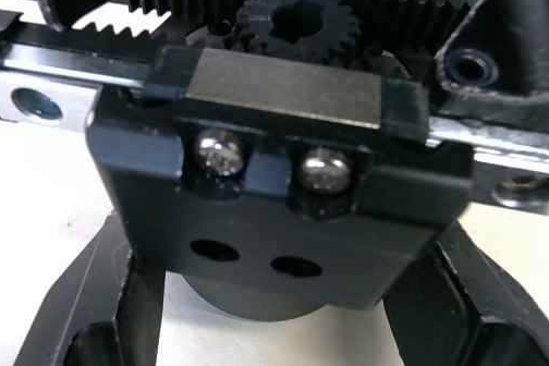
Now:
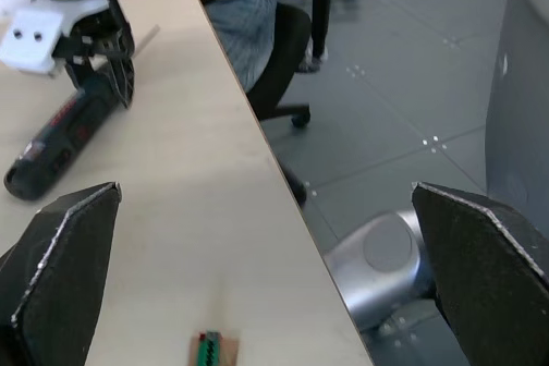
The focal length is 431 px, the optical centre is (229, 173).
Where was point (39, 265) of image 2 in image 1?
on the gripper
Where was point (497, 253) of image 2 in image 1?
on the gripper
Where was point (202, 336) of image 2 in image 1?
out of view
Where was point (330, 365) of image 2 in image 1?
out of view
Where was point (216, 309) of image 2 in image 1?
out of view
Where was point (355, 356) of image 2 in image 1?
out of view
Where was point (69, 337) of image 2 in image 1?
on the gripper
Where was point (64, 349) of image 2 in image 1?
on the gripper
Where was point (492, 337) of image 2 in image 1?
on the gripper
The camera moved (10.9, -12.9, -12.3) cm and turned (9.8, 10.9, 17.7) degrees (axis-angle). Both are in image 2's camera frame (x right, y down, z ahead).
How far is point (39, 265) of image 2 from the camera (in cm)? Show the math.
Match in image 1: it moves with the camera, so can't triangulate
Estimated depth ≈ 6.5 cm
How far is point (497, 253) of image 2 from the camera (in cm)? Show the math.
Match in image 1: it moves with the camera, so can't triangulate
Estimated depth ≈ 7.0 cm
